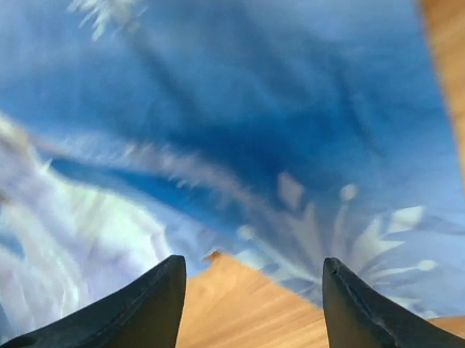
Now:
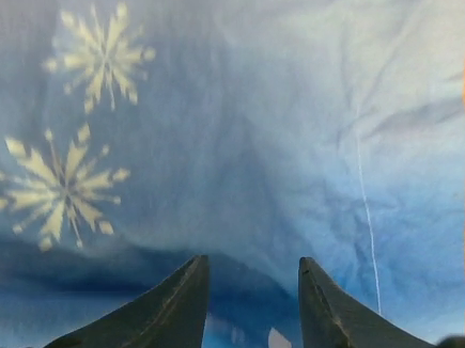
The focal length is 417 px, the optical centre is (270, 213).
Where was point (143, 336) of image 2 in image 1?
on the gripper
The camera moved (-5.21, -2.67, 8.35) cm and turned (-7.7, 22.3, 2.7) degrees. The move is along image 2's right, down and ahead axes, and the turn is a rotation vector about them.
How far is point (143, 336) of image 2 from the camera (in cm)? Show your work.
Same point in image 1: it moves with the camera, so can't triangulate
Estimated depth ≈ 7.8 cm
